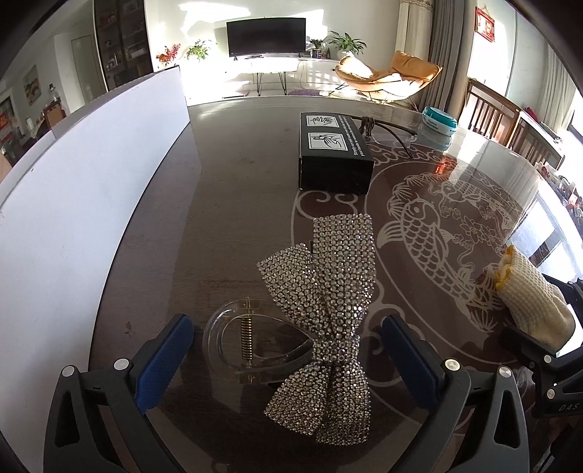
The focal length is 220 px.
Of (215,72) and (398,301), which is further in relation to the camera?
(215,72)

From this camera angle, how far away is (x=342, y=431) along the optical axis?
6.2cm

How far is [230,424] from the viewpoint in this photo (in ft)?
0.28

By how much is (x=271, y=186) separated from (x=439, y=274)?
151mm

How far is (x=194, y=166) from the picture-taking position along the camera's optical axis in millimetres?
208

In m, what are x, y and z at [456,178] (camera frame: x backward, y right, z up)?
(-0.210, 0.213, 0.092)

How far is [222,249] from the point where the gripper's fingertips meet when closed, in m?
0.06

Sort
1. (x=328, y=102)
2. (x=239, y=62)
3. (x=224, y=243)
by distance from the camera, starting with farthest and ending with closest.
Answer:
(x=239, y=62) → (x=328, y=102) → (x=224, y=243)

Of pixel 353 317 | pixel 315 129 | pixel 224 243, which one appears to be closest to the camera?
pixel 353 317

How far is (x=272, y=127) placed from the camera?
25.8 cm

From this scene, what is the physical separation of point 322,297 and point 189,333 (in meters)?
0.07

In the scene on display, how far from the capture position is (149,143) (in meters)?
0.18

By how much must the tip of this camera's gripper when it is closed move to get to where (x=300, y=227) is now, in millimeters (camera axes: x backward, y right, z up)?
(-26, 10, 52)

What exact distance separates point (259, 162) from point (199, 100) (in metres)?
2.58

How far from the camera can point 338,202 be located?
0.17 metres

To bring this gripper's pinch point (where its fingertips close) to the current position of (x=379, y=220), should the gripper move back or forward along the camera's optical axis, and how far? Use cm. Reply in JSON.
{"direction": "forward", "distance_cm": 3.2}

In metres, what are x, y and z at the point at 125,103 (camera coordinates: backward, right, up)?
(-0.127, -0.141, 0.131)

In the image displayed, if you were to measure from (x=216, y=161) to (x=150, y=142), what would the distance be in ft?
0.26

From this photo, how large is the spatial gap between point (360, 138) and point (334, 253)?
0.14 meters

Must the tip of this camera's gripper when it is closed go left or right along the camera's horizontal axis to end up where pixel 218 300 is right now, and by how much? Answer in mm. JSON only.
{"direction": "left", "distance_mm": 39}

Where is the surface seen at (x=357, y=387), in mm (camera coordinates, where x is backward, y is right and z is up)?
(-68, 26, -49)

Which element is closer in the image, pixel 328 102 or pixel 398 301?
pixel 398 301

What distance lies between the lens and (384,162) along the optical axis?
0.700ft

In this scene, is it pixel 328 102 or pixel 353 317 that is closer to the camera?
pixel 353 317

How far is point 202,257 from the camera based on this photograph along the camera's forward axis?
0.14 meters

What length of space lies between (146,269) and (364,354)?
5.87 inches

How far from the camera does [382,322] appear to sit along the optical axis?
0.12m
